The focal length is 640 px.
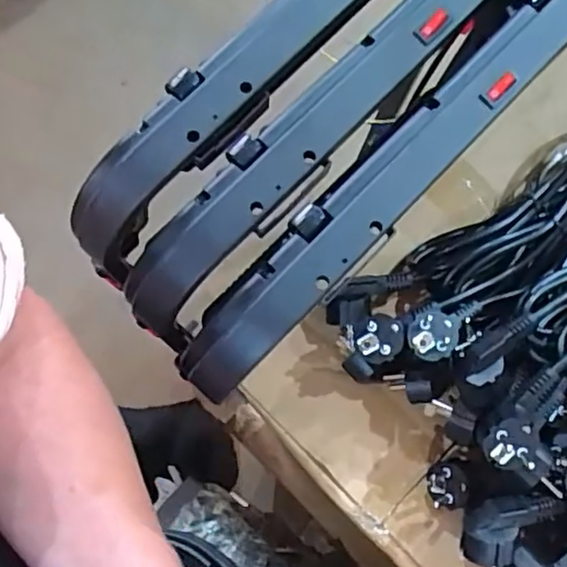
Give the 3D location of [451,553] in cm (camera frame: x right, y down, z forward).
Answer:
(12.5, 19.9, 45.5)

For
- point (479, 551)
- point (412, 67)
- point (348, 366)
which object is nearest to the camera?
point (479, 551)

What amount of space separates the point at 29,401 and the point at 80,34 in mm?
1657

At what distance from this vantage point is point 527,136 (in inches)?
21.43

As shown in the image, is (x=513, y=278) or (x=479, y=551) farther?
(x=513, y=278)

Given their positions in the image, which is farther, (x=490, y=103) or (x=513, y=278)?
(x=513, y=278)

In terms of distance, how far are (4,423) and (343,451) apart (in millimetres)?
238

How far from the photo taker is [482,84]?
43.5 centimetres

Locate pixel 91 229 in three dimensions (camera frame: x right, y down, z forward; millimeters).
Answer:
(-135, -37, 474)

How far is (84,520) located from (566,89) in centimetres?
51.5

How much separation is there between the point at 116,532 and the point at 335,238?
22.5 centimetres

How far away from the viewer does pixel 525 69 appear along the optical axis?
1.456 feet

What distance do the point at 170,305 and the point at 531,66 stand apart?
0.30m

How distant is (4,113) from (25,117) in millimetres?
62

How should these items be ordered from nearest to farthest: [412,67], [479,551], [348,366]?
[479,551] → [412,67] → [348,366]

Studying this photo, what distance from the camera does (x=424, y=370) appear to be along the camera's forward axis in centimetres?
46.2

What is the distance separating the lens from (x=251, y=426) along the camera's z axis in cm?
74.7

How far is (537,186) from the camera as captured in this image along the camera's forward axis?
0.50m

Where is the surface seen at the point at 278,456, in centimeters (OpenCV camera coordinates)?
(-0.3, 20.0, 73.4)

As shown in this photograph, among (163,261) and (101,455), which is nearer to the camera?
(101,455)

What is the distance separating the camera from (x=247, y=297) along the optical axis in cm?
41.9

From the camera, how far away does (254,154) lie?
0.44 metres

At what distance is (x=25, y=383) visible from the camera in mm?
400
